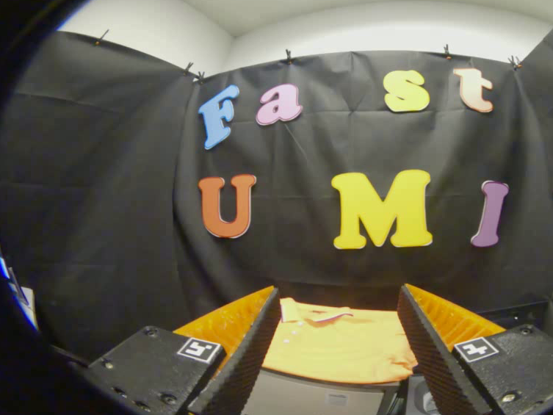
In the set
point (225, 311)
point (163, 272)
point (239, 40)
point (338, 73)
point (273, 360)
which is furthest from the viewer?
point (239, 40)

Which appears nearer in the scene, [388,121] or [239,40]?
[388,121]

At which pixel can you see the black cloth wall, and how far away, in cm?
[337,150], 83.9 cm

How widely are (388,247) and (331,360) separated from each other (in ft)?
1.91

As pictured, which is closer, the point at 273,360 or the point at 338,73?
the point at 273,360

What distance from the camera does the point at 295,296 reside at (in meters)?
0.96

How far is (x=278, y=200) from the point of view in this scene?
97.3 cm

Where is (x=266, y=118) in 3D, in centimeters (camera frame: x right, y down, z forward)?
(-6.6, -45.0, 99.9)

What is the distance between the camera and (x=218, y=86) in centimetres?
117.6

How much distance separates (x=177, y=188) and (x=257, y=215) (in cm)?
51.1

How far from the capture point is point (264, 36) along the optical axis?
1.42m

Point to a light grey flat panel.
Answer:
(314, 414)

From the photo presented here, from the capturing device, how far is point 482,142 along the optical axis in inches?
22.90

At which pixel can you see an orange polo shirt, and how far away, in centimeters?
[340,346], 33.6 centimeters

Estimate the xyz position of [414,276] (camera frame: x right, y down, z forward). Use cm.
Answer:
(48.5, 30.3, 72.5)

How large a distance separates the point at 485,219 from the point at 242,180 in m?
1.01

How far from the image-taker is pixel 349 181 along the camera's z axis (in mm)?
817

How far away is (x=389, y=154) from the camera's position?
0.75 metres

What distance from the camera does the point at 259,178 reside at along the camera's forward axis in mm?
1018

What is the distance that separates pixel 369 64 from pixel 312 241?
0.90m
